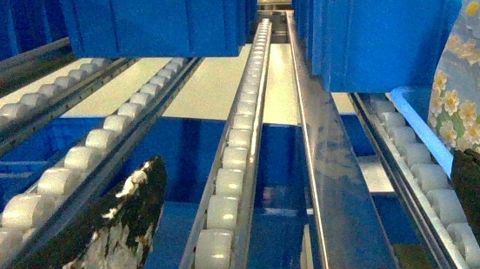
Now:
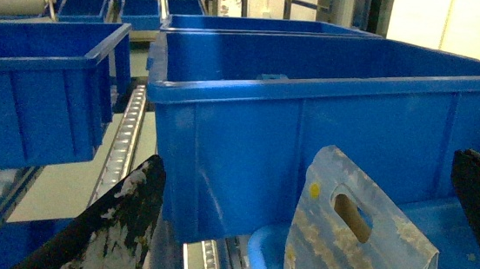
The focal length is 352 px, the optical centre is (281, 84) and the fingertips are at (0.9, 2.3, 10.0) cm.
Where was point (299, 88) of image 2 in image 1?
out of view
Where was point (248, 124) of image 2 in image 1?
out of view
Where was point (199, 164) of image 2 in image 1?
[353, 16]
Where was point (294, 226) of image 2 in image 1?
[445, 53]
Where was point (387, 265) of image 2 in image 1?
out of view
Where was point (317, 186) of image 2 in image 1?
[476, 3]
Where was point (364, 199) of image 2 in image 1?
out of view
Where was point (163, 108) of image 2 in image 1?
out of view
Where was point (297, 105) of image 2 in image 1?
out of view
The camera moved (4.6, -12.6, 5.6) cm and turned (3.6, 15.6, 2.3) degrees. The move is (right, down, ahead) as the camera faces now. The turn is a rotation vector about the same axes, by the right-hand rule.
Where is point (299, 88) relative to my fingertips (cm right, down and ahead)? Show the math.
In image 1: out of view, so can't triangulate
Depth: about 32.2 cm
Right of the camera = (x - centre x) * depth / focal length = (299 - 281) * 32.2 / 352 = 1.6 cm
Down from the camera = (y - centre y) * depth / focal length = (88 - 84) * 32.2 / 352 = 0.4 cm
Offset = (right, down, depth) - fingertips = (1.6, 0.4, 32.2) - (0.9, 2.3, 10.0) = (0.7, -1.9, 22.2) cm
Is that point where the fingertips would close? no
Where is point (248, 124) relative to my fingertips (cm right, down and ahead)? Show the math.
In image 1: out of view, so can't triangulate
Depth: about 32.5 cm
Right of the camera = (x - centre x) * depth / focal length = (248 - 281) * 32.5 / 352 = -3.0 cm
Down from the camera = (y - centre y) * depth / focal length = (124 - 84) * 32.5 / 352 = 3.7 cm
Offset = (right, down, depth) - fingertips = (-3.0, 3.7, 32.5) - (0.9, 2.3, 10.0) = (-3.9, 1.4, 22.5) cm
Is that point where the fingertips would close? no
